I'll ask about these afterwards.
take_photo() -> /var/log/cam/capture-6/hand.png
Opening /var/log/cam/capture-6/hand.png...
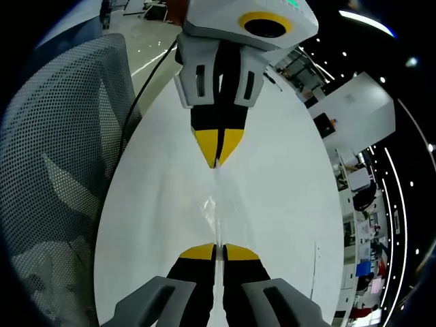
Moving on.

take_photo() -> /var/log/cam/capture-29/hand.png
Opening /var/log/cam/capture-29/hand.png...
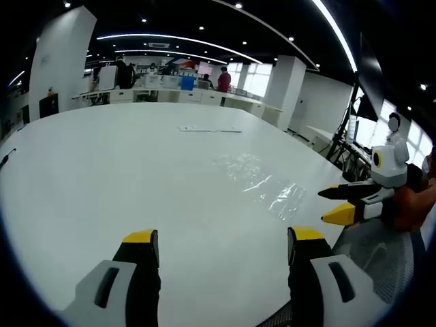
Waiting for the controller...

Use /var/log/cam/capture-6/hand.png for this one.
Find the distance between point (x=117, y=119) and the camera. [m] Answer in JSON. {"result_m": 0.171}
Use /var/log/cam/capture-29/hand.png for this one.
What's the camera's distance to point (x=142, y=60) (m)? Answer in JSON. {"result_m": 4.277}
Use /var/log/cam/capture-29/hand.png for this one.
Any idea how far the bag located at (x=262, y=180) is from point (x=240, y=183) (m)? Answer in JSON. {"result_m": 0.068}
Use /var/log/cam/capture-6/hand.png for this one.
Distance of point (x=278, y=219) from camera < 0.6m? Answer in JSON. {"result": true}
